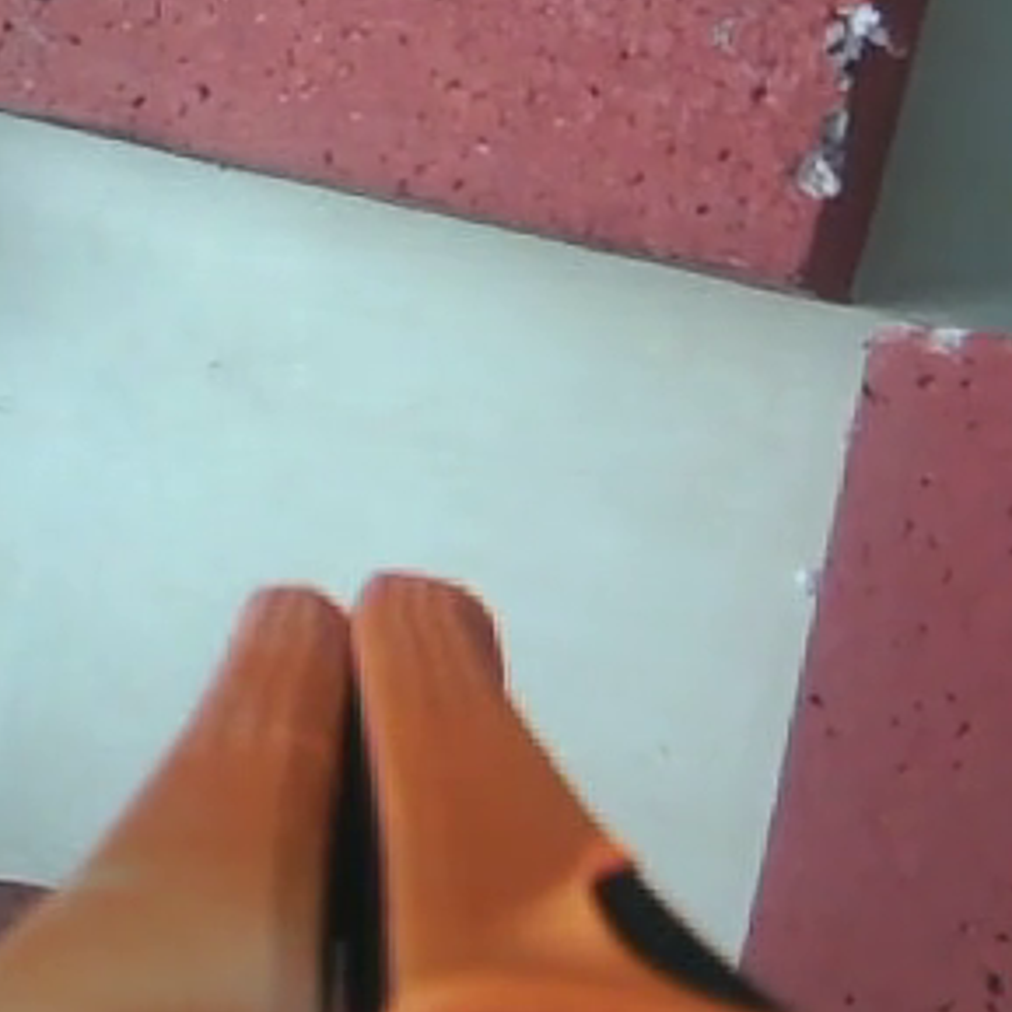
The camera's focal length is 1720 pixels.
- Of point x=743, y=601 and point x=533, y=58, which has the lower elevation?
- Point x=743, y=601.
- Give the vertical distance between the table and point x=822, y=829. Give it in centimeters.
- 4.7 centimeters.
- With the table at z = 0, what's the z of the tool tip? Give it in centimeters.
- 15.7 centimeters.
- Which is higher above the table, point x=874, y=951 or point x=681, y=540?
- Point x=874, y=951.
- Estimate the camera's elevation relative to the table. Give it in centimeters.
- 27.0 centimeters.
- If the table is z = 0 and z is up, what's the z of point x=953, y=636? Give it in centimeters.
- 4.7 centimeters.
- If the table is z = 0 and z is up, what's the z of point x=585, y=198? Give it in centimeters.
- 4.8 centimeters.
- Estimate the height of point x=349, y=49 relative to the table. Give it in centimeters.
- 4.8 centimeters.
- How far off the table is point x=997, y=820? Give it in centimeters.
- 4.7 centimeters.
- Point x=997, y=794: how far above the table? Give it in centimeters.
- 4.7 centimeters.
